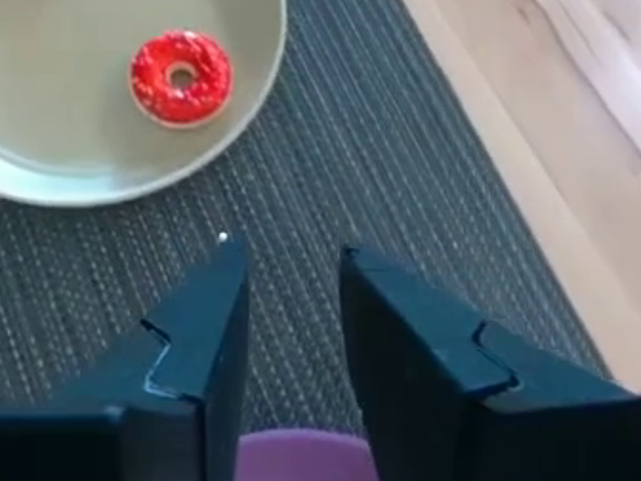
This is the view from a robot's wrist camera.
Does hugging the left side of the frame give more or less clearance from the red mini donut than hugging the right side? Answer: less
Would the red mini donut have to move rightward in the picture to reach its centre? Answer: yes
